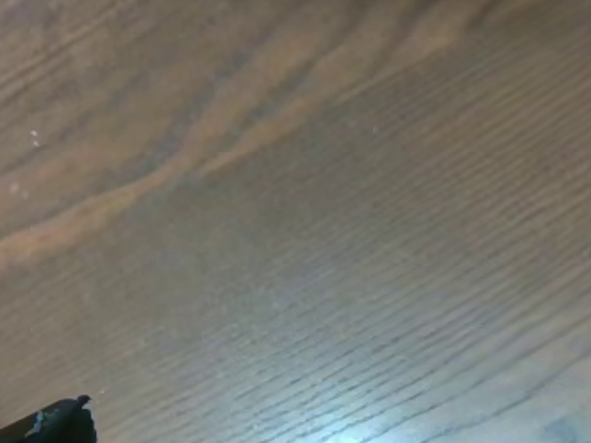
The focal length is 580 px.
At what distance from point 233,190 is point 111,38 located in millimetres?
92

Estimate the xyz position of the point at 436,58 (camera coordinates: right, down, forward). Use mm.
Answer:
(64, -74, 260)

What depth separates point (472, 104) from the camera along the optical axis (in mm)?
258

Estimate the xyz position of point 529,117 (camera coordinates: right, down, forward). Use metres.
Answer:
(0.106, -0.048, 0.254)

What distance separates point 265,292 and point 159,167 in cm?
7.8

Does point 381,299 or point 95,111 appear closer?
point 381,299

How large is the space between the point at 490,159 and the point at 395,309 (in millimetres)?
83

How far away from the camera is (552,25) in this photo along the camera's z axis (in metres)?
0.250

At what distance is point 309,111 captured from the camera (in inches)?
10.75

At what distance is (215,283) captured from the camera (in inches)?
11.27

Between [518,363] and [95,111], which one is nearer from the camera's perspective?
[518,363]

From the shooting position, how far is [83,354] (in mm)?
302

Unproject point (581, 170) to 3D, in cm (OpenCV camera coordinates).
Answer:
(13.0, -2.3, 25.0)

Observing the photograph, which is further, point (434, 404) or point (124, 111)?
point (124, 111)

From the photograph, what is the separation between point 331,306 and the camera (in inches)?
10.87

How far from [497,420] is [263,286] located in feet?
0.423

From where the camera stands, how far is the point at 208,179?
0.932 feet

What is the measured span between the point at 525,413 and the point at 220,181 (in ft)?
0.599

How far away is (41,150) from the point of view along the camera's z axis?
0.299m

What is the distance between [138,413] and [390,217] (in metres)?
0.160

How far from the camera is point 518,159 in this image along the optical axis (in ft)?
0.839
